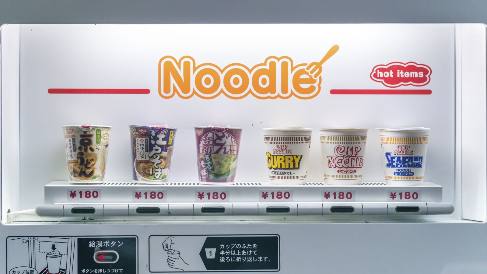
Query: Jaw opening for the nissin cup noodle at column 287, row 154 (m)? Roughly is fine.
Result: 0.11 meters
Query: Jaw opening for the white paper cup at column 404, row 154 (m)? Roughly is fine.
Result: 0.11 meters
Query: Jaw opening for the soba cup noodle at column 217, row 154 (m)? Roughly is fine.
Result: 0.08 meters
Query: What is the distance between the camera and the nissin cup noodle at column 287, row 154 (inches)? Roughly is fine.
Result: 33 inches
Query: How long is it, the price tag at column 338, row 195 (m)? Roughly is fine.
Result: 0.06 meters
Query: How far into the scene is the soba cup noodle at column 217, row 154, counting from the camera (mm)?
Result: 828 millimeters
